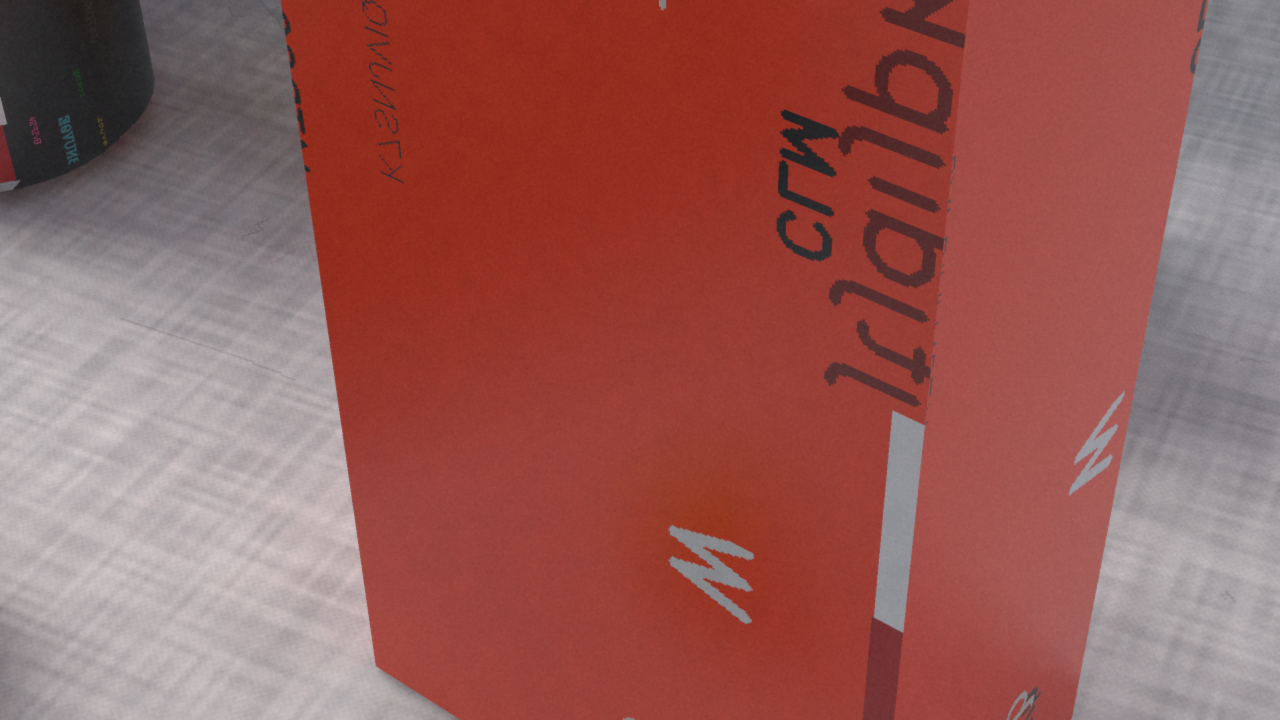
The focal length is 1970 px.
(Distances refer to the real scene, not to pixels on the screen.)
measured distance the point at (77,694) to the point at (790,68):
7.6 inches.
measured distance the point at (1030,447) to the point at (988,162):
2.4 inches.
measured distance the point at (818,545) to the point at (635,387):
1.2 inches.
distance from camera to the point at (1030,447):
10.2 inches.
